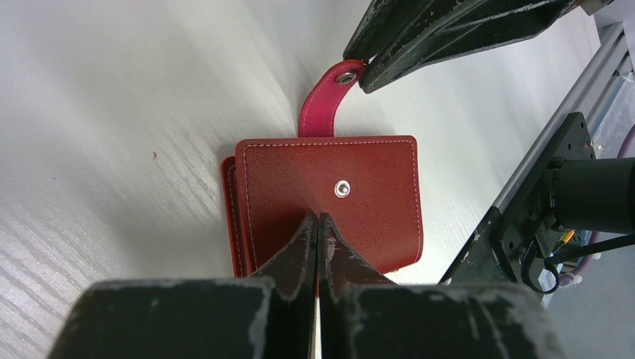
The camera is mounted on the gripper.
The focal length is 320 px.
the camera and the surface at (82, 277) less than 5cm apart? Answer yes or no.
No.

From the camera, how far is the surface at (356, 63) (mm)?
137

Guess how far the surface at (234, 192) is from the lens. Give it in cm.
14.4

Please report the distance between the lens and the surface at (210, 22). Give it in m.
0.142

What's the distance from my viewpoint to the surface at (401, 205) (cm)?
17.8

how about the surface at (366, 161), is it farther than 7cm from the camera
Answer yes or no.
Yes.

